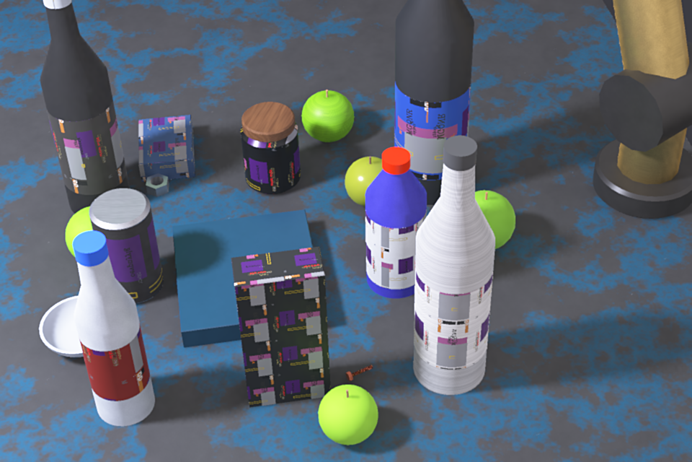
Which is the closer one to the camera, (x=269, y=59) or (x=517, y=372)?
(x=517, y=372)

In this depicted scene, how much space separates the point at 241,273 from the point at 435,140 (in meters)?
0.363

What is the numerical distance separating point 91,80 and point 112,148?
0.329ft

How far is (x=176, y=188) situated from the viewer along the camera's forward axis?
152.7 centimetres

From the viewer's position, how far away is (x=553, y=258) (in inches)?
55.87

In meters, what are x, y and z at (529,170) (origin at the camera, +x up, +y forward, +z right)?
(0.076, 1.536, 0.230)

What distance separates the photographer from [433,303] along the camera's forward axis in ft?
3.905

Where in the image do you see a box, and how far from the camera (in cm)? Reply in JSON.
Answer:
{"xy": [282, 325], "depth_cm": 119.2}

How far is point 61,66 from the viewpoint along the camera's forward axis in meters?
1.350

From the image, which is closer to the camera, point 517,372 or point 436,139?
point 517,372

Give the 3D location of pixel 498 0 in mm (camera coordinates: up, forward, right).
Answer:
(343, 1823, 227)

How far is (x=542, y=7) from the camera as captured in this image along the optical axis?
1.806 metres

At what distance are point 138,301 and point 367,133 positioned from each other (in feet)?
1.311

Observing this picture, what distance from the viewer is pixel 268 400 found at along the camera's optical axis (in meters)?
1.264

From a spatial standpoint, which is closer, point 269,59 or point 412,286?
point 412,286

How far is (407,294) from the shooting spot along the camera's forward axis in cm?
137.6

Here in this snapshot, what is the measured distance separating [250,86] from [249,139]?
0.763 ft

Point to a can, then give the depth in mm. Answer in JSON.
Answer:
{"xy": [130, 240], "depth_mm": 1313}

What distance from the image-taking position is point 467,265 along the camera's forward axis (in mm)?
1148
